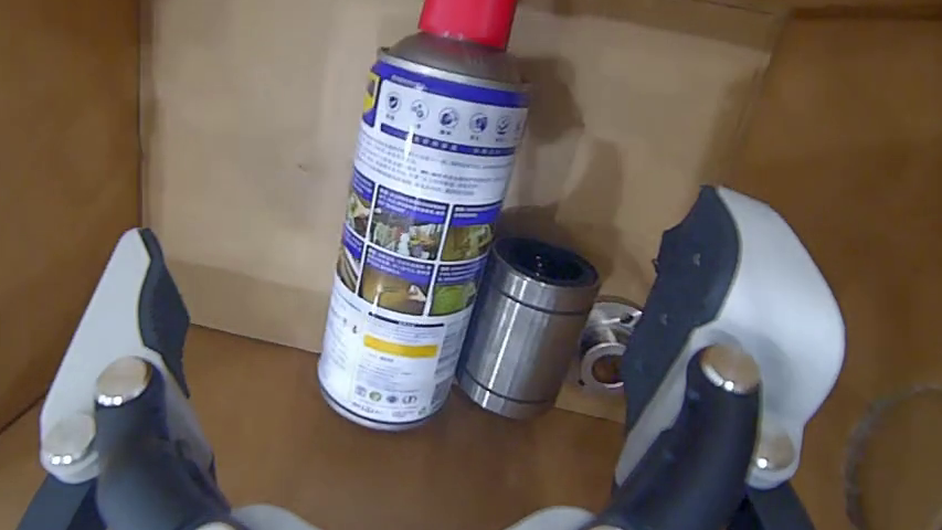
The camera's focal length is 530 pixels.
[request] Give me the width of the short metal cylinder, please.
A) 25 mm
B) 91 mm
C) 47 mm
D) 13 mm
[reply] C) 47 mm
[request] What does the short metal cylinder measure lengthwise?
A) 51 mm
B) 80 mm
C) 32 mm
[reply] B) 80 mm
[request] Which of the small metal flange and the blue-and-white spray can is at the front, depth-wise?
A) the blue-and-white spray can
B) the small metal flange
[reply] A) the blue-and-white spray can
